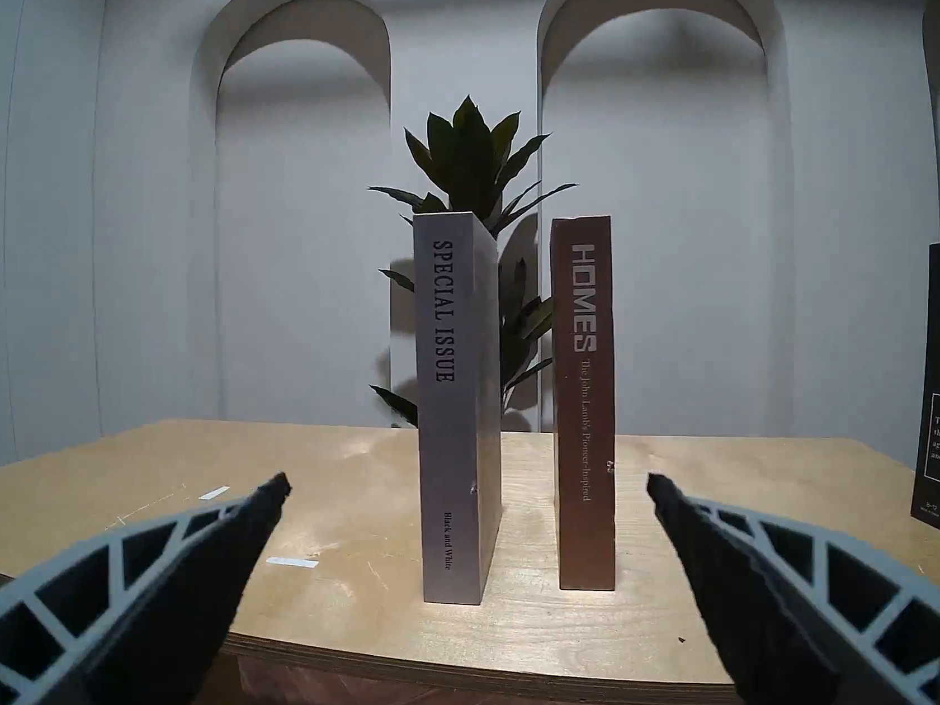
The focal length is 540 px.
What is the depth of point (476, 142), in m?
1.431
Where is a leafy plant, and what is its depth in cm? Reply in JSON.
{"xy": [467, 157], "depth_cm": 144.0}
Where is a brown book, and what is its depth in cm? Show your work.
Location: (581, 273)
Endpoints: (580, 218), (588, 589)
Apparent span = √((588 - 580)² + (589 - 218)²) = 371 px
Actual span ≈ 26.9 cm
Depth = focal length · actual span / apparent span = 540 · 26.9 / 371 = 39.2 cm
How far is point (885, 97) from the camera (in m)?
1.519
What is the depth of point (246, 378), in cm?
211.6
